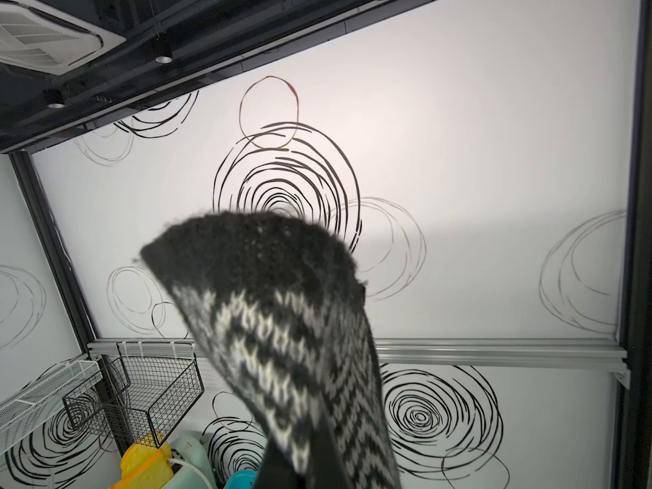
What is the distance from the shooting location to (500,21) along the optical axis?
0.406 metres

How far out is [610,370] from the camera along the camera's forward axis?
0.463m

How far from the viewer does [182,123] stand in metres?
0.557

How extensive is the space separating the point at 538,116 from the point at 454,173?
0.122m

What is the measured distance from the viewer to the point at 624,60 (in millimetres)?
391

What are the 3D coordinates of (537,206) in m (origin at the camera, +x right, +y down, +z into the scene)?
(0.316, -0.054, 0.458)

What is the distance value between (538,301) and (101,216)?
0.962m

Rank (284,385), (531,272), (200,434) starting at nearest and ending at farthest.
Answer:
1. (284,385)
2. (531,272)
3. (200,434)

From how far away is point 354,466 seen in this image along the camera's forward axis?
85 millimetres

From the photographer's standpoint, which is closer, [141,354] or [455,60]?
[455,60]

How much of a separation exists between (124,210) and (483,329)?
2.689 feet

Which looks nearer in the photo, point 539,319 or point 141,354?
point 539,319

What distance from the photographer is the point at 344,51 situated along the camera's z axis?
17.99 inches

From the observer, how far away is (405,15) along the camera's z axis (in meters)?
0.426

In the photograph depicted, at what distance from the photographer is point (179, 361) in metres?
0.698

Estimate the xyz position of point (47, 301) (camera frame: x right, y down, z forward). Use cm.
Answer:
(-77.1, 14.5, 70.9)

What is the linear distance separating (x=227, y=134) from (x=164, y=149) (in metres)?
0.163

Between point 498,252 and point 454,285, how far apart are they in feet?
0.276

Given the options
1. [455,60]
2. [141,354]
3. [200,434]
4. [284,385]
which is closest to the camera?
[284,385]

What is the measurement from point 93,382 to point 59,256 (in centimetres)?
34.0

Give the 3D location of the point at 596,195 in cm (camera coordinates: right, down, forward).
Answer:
(38.1, -6.5, 43.9)

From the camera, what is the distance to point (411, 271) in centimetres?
53.3

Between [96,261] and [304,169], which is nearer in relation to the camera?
[304,169]
